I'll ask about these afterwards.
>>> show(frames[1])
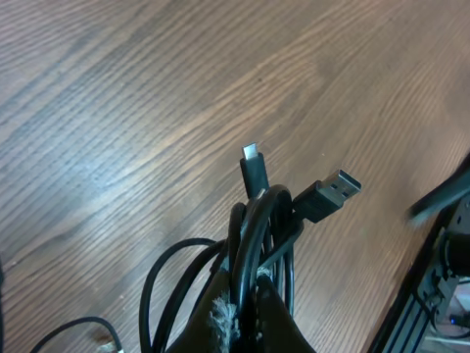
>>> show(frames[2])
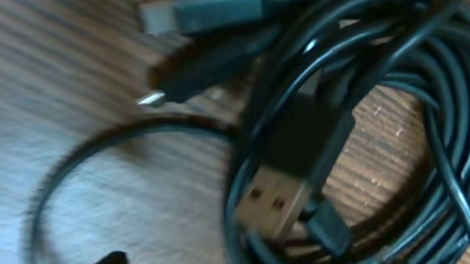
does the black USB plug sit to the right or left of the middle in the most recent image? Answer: right
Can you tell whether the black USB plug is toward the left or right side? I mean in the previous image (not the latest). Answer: right
